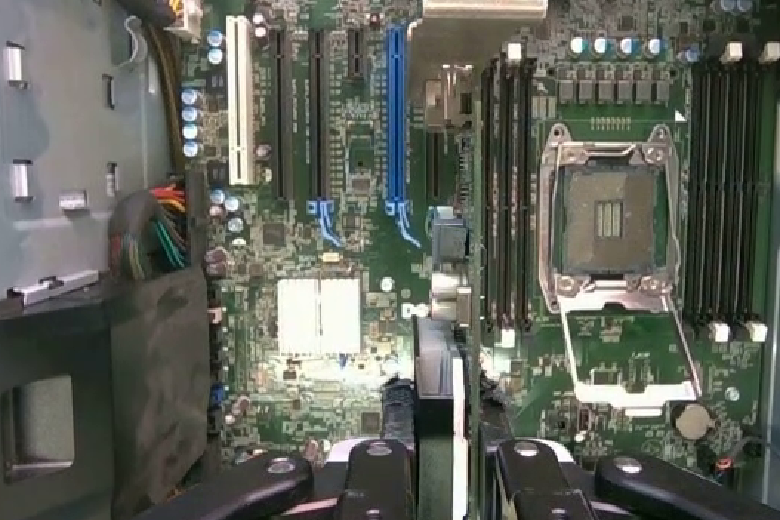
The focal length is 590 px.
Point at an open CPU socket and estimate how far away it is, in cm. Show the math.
Location: (609, 212)
Edge pixels: (601, 143), (627, 414)
Size in the image = √((627 - 601)² + (414 - 143)²) = 272 px
Actual size ≈ 13.9 cm
Depth = focal length × actual size / size in the image = 590 × 13.9 / 272 = 30.2 cm
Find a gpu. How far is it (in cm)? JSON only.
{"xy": [440, 418], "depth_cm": 13.2}
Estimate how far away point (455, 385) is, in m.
0.135
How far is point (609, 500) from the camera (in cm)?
9.5
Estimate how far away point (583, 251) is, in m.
0.318
